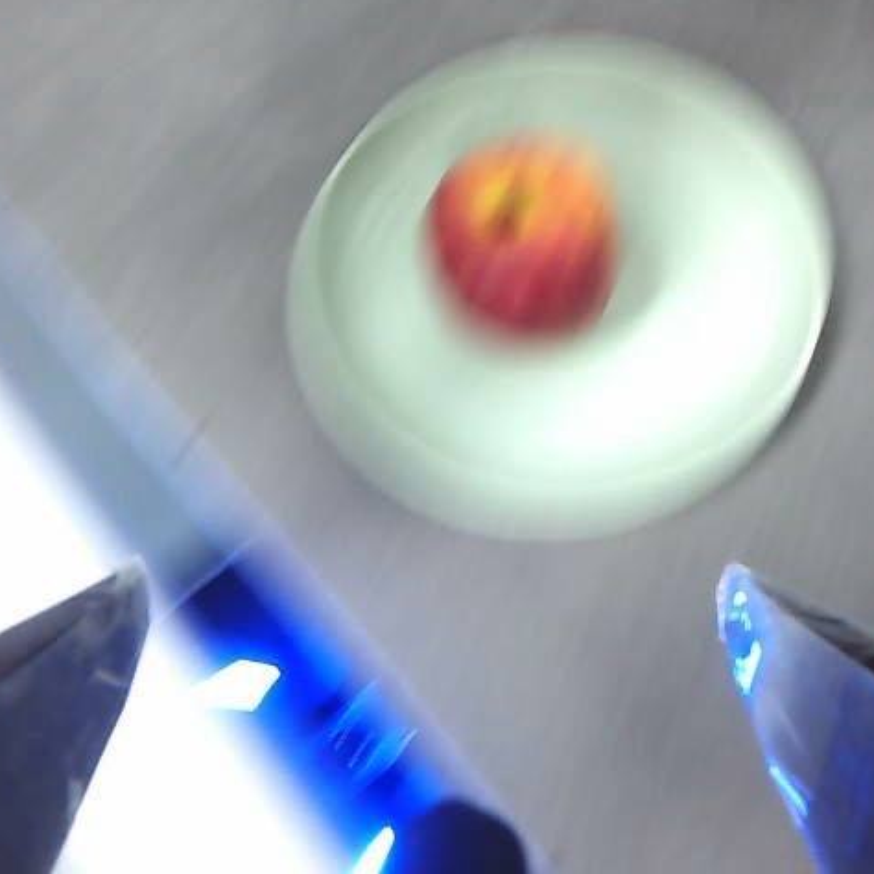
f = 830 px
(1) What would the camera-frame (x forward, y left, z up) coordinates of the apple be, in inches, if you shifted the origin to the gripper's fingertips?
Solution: (6.2, -1.1, 3.9)
